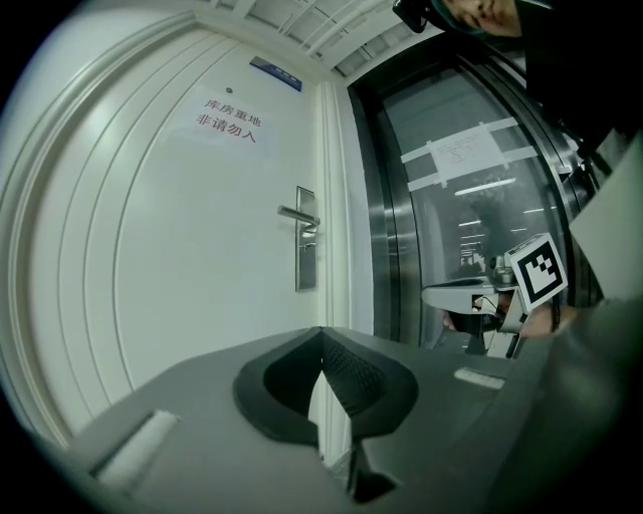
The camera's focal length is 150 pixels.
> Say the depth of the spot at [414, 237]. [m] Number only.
0.668
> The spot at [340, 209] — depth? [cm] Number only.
53.6
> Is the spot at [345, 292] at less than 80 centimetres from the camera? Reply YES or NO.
YES
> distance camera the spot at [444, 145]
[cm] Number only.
54.9
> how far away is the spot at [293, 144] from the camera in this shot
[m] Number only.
0.483
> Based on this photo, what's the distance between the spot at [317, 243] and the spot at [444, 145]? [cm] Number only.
82.7
